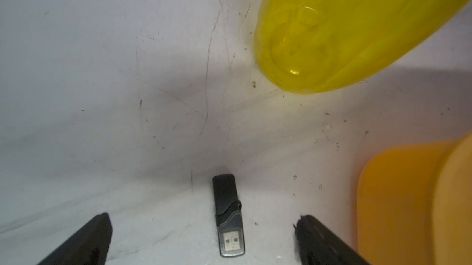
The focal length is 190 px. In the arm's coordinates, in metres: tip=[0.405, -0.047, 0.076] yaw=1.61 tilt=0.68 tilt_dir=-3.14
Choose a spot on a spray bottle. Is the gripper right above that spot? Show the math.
Spray bottle: pixel (353, 22)
Where the gripper would land: (205, 202)
Error right in the picture ≈ 0.068 m
Error up in the picture ≈ 0.088 m
Picture right, in the arm's axes = (cos(yaw), sin(yaw)) = (cos(1.61), sin(1.61)) = (-0.039, 0.999)
Picture up, in the arm's axes = (-sin(yaw), cos(yaw)) = (-0.999, -0.039)
Move = error right × picture right + error up × picture up = 0.068 × (-0.039, 0.999) + 0.088 × (-0.999, -0.039) = (-0.091, 0.065) m
New position = tip + move = (0.405, -0.047) + (-0.091, 0.065) = (0.314, 0.018) m
Length of the move = √((-0.091)² + 0.065²) = 0.112 m
Lined up (within 0.02 m)? 0.112 ≥ 0.02, so no
